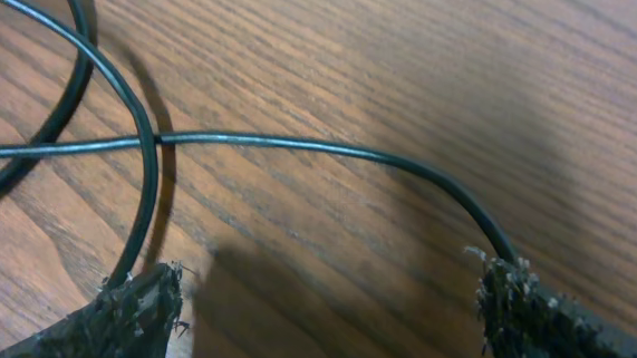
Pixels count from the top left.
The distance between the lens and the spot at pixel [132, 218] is 4.9 inches.
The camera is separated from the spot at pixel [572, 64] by 6.4 inches.
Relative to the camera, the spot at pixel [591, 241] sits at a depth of 5.1 inches.
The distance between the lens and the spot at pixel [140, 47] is 6.1 inches.
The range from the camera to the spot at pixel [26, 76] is 5.7 inches.
